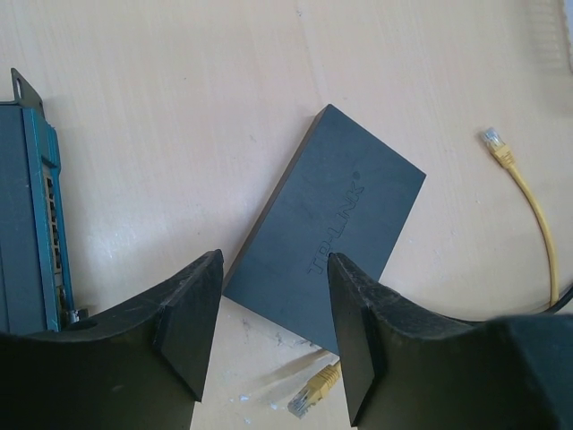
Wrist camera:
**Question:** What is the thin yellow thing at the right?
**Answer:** It is a network cable with a clear plug on its end.

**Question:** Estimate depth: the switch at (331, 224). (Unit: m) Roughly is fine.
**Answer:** Its depth is about 0.25 m.

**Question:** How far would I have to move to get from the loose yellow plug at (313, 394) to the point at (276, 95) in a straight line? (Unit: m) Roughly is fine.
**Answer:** Around 0.22 m, point to point.

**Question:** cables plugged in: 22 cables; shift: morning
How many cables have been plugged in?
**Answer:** 22 cables have been plugged in.

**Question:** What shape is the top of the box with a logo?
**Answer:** Its top is a rectangle.

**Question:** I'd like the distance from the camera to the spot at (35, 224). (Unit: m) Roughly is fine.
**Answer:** 0.18 m, roughly.

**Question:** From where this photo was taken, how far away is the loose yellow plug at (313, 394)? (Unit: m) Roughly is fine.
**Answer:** 0.23 m, roughly.

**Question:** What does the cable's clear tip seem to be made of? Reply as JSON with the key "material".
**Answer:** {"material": "plastic"}

